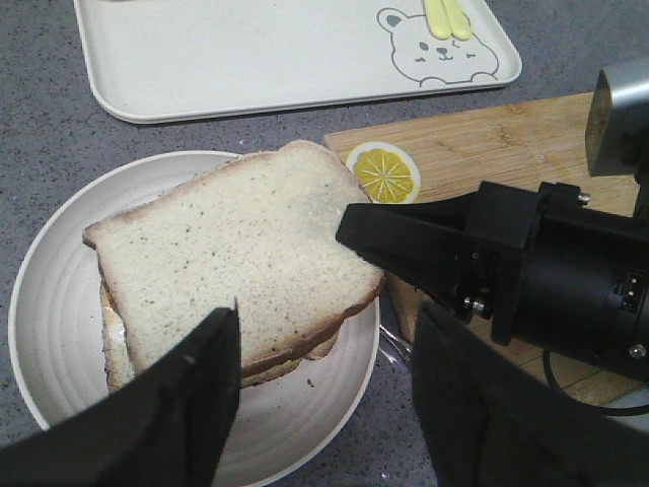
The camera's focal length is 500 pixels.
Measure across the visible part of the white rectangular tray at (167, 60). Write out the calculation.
Actual size ≈ 37.8 cm
Opposite edges: (85, 61), (520, 61)
Size in the image = 520 − 85 = 435 px
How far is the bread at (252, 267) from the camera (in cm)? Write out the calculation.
Actual size ≈ 10.4 cm
Opposite edges: (120, 318), (333, 236)
Size in the image = √((333 − 120)² + (318 − 236)²) = 228 px
Depth = focal length × actual size ÷ size in the image = 500 × 10.4 ÷ 228 = 22.8 cm
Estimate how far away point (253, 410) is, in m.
0.28
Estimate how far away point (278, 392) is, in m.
0.29
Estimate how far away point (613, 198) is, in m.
0.41
